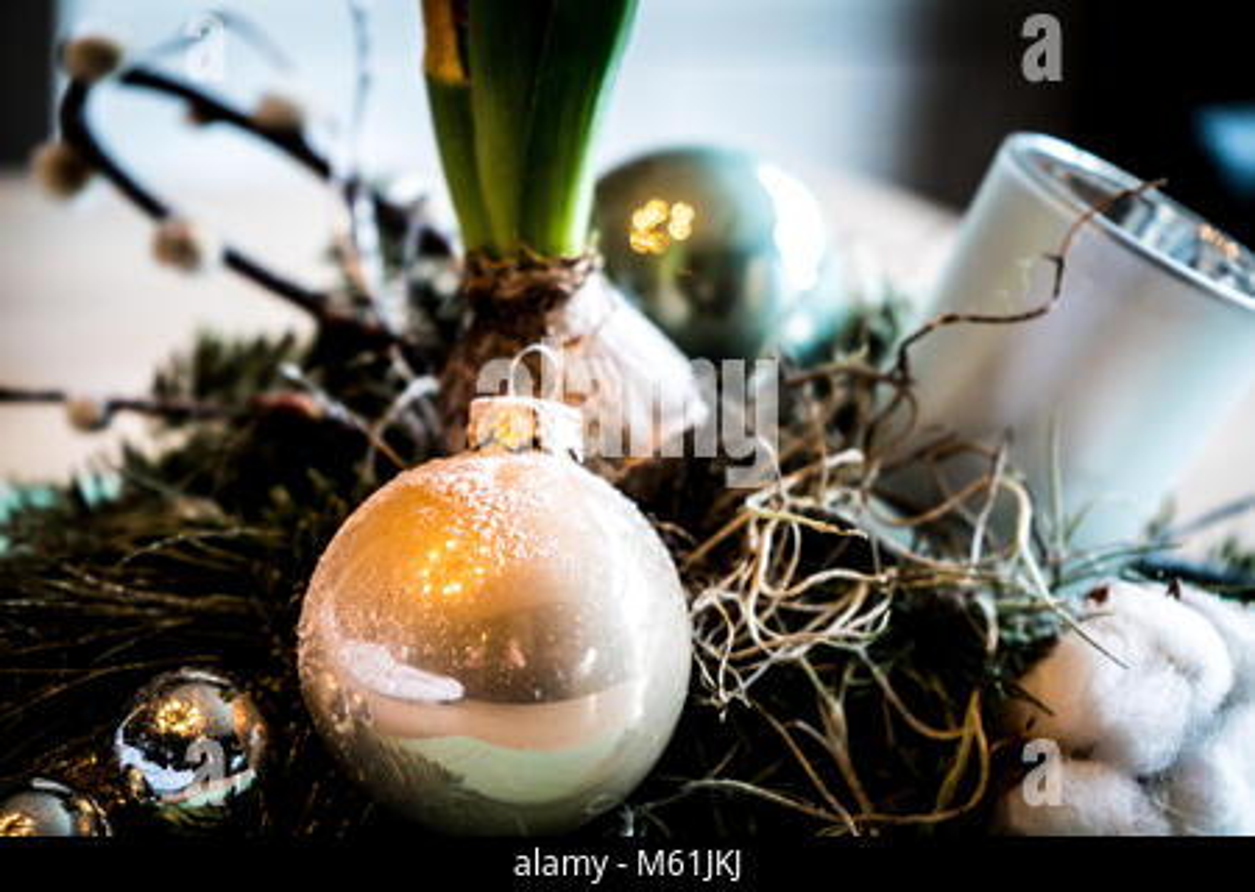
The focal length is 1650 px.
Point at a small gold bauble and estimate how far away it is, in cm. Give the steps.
Location: (497, 639)
Edges: (492, 829), (503, 400)
Size in the image = sqrt((503 - 492)^2 + (829 - 400)^2) = 429 px
True size: about 6.5 cm
Depth = focal length * true size / size in the image = 1650 * 6.5 / 429 = 25.0 cm
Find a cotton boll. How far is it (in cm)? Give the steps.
Location: (1130, 689)
Edges: (1022, 734), (1217, 634)
Size in the image = sqrt((1217 - 1022)^2 + (734 - 634)^2) = 219 px
True size: about 3.7 cm
Depth = focal length * true size / size in the image = 1650 * 3.7 / 219 = 27.9 cm
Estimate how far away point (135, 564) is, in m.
0.320
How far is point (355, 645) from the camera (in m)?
0.247
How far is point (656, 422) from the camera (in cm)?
31.6
